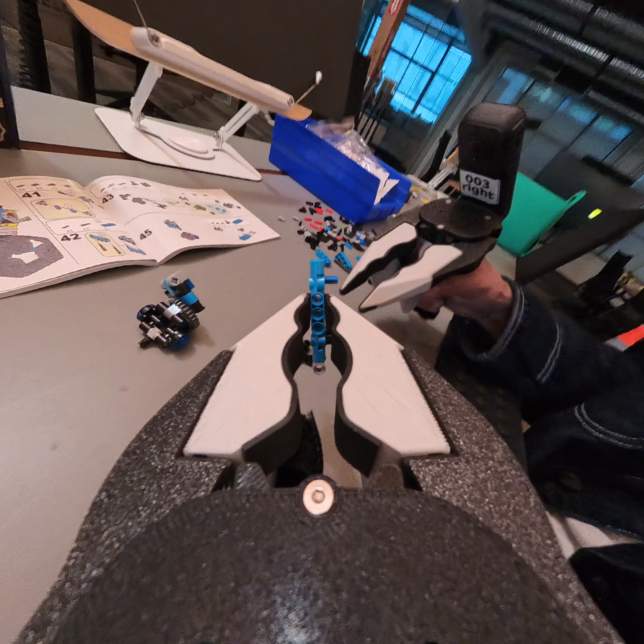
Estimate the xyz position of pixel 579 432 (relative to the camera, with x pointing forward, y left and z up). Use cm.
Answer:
(25.0, -23.8, -10.3)

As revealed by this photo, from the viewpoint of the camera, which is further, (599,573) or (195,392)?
(599,573)

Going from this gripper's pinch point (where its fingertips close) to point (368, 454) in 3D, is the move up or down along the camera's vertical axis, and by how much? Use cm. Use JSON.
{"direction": "down", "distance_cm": 4.9}

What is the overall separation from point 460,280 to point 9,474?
0.350m

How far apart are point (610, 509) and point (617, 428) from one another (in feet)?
0.229

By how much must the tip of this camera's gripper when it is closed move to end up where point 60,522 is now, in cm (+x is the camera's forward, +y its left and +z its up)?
(-3.0, 11.9, -10.5)

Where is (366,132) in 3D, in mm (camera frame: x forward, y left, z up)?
(3881, -638, 2725)

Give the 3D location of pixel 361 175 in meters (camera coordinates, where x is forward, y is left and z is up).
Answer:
(0.513, -0.075, 0.279)

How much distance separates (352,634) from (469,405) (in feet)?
0.184

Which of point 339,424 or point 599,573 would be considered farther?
point 599,573

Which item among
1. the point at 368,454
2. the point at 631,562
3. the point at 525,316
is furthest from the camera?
the point at 525,316

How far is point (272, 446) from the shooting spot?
0.223 ft

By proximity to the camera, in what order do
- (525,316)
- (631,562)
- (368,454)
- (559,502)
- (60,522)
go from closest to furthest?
(368,454) → (60,522) → (631,562) → (559,502) → (525,316)

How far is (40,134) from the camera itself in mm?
313

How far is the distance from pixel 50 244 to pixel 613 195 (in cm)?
647.0

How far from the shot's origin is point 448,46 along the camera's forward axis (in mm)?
4827

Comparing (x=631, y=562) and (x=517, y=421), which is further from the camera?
(x=517, y=421)

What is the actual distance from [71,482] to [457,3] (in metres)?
6.351

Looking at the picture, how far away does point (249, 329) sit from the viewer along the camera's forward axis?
0.250m

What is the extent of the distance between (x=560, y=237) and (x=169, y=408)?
1404 mm

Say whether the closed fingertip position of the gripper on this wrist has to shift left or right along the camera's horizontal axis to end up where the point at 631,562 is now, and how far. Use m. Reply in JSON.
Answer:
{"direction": "right", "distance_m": 0.200}

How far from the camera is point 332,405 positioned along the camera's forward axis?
231 millimetres

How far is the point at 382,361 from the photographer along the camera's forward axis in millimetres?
90

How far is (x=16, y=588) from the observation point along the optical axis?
10.6cm

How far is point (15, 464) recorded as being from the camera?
0.129 metres

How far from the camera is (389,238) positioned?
0.862 ft

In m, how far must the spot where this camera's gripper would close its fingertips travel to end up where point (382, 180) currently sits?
0.570
